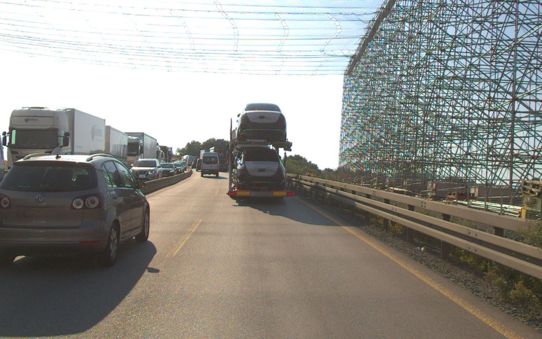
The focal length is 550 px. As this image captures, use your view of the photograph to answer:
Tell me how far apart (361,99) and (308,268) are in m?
55.6

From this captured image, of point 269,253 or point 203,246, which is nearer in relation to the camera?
point 269,253

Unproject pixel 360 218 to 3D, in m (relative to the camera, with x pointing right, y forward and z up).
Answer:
(2.49, 15.42, -1.30)

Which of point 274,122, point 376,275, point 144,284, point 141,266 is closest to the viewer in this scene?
point 144,284

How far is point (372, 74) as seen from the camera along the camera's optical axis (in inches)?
2151

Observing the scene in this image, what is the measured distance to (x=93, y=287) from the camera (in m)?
6.72

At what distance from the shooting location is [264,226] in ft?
44.5

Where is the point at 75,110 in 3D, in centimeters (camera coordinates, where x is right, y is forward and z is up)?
(-985, 2779, 283)

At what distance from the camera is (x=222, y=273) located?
7.71 metres

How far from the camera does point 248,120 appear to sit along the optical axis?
2054 centimetres

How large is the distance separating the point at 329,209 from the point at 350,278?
11593 millimetres

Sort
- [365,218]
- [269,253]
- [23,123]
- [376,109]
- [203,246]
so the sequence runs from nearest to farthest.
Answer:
[269,253] → [203,246] → [365,218] → [23,123] → [376,109]

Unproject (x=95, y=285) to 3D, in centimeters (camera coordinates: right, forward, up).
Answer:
(-216, 684, -136)

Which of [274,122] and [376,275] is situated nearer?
[376,275]

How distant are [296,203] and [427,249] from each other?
11541 millimetres

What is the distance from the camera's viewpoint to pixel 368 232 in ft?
41.5

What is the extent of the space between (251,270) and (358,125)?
5806cm

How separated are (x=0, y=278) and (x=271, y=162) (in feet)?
46.4

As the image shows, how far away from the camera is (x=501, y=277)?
6578 mm

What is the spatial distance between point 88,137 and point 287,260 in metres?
24.1

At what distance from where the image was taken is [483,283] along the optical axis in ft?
24.2

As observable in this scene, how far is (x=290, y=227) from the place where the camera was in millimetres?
13355

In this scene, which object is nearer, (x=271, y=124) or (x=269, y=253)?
(x=269, y=253)
